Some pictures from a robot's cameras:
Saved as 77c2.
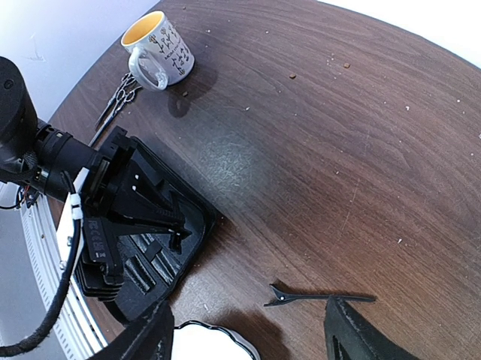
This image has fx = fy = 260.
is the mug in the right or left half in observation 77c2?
left
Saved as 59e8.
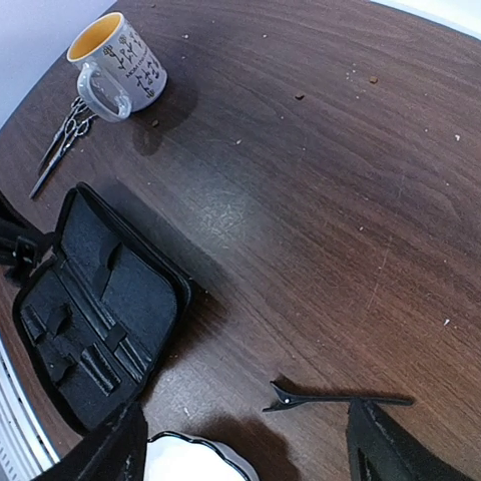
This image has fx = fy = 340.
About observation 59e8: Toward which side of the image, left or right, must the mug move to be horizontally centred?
right
